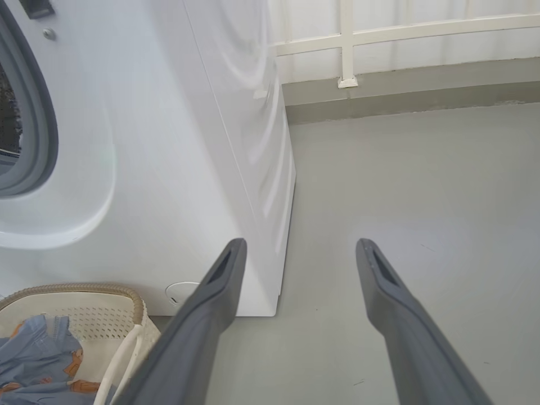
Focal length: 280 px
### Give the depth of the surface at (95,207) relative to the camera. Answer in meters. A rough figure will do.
That's 0.31 m.

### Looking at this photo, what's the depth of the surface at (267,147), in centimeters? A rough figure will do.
Its depth is about 42 cm.

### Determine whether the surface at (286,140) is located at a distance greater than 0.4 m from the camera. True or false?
true

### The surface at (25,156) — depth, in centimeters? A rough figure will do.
Looks like 28 cm.

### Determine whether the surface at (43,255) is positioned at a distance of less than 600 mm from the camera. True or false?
true

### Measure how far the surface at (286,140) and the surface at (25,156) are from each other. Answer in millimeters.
Roughly 420 mm in a straight line.

